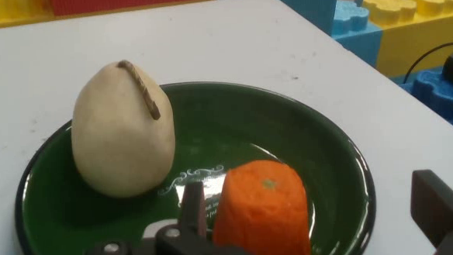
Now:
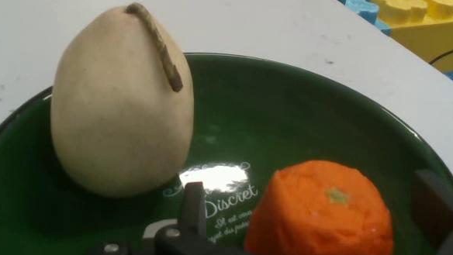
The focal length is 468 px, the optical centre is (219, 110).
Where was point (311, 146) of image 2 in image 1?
[271, 149]
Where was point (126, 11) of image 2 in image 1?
[117, 66]
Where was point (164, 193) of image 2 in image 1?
[158, 192]
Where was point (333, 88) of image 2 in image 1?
[287, 103]
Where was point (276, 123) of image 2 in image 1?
[245, 133]
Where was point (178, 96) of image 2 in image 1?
[159, 122]
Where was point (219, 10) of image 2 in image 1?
[205, 39]
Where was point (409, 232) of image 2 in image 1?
[335, 208]
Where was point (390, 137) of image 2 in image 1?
[327, 138]
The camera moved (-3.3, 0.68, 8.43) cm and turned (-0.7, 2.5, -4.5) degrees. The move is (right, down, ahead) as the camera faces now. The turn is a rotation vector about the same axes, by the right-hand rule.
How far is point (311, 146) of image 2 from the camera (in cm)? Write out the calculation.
Match in image 1: (271, 149)
Lens distortion: small
Without the rotation = (271, 149) rotated by (0.7, -2.5, 4.5) degrees = (247, 146)
Parallax in x = 247 − 311 = -64 px
Pixels from centre = 247 − 219 = 28 px
Depth = (focal length × move right − pixels from centre × move ahead) ÷ parallax = (468 × (-3.3) − 28 × 8.43) ÷ (-64) = (-1544.4 − 236.04) ÷ (-64) = -1780.44 ÷ (-64) = 27.8 cm
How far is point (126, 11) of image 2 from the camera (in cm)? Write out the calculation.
Match in image 1: (117, 66)
Lens distortion: small
Without the rotation = (117, 66) rotated by (0.7, -2.5, 4.5) degrees = (99, 51)
Parallax in y = 51 − 11 = 40 px
Pixels from centre = 51 − 110 = -59 px
Depth = (focal length × move down − pixels from centre × move ahead) ÷ parallax = (468 × 0.68 − (-59) × 8.43) ÷ 40 = (318.24 − (-497.37)) ÷ 40 = 815.61 ÷ 40 = 20.4 cm
